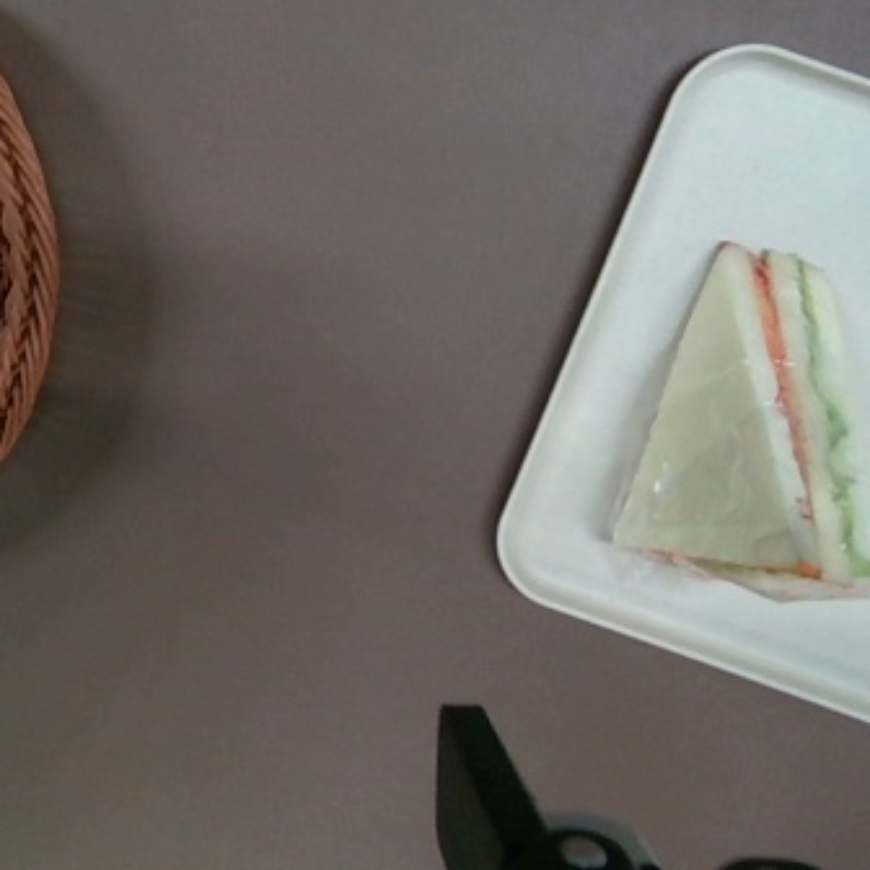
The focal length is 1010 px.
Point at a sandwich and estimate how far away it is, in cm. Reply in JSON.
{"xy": [762, 433], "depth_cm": 38.7}
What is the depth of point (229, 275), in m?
0.468
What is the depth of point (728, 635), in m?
0.468
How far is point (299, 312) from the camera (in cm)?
46.7
